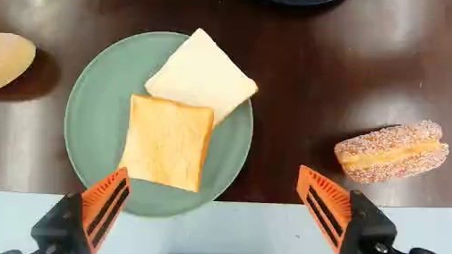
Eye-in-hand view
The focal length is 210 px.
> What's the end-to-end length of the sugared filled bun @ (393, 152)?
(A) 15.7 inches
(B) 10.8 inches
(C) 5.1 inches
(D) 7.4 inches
(C) 5.1 inches
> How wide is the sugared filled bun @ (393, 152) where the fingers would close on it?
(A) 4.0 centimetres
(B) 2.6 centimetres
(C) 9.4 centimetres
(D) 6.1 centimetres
(D) 6.1 centimetres
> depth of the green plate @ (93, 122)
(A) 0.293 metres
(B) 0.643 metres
(A) 0.293 metres
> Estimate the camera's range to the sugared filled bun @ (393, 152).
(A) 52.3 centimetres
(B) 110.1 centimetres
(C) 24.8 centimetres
(C) 24.8 centimetres
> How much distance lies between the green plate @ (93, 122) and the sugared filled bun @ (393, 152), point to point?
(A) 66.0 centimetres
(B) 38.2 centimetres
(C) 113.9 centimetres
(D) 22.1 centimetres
(B) 38.2 centimetres
